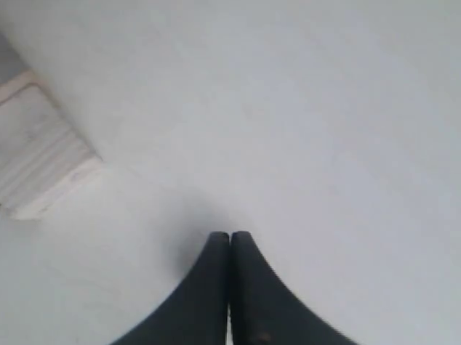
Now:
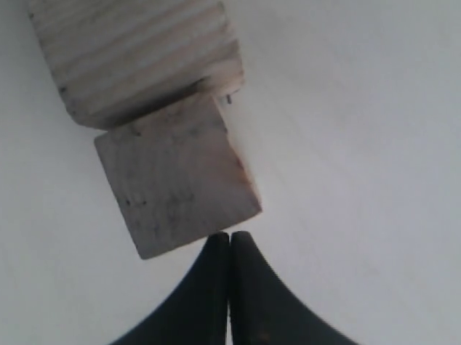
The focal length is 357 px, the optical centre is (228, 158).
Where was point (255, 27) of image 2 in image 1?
[113, 134]
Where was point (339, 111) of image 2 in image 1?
[178, 169]
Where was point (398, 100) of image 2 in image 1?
[208, 154]
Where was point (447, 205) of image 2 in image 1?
[253, 202]
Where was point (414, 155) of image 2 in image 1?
[227, 181]
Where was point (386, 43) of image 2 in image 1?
[192, 124]
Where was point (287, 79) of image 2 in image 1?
[142, 159]
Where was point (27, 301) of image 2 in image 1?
out of view
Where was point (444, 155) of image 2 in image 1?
[242, 176]
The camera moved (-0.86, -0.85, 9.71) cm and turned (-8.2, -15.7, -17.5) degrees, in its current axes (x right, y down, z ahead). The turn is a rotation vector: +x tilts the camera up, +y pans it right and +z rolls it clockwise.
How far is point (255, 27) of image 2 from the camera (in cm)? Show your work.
In image 1: (113, 134)
Lens distortion: small
Without the rotation = (113, 134) rotated by (8.2, 15.7, 17.5) degrees = (232, 66)
Shift in y = 66 − 27 = 39 px
Pixels from centre = 66 − 158 = -92 px
Depth = (focal length × move down − pixels from centre × move ahead) ÷ shift = (357 × (-0.85) − (-92) × 9.71) ÷ 39 = (-303.45 − (-893.32)) ÷ 39 = 589.87 ÷ 39 = 15.1 cm
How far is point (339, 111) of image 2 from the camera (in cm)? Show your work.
In image 1: (178, 169)
Lens distortion: small
Without the rotation = (178, 169) rotated by (8.2, 15.7, 17.5) degrees = (282, 118)
Shift in x = 282 − 339 = -57 px
Pixels from centre = 282 − 228 = 54 px
Depth = (focal length × move right − pixels from centre × move ahead) ÷ shift = (357 × (-0.86) − 54 × 9.71) ÷ (-57) = (-307.02 − 524.34) ÷ (-57) = -831.36 ÷ (-57) = 14.6 cm
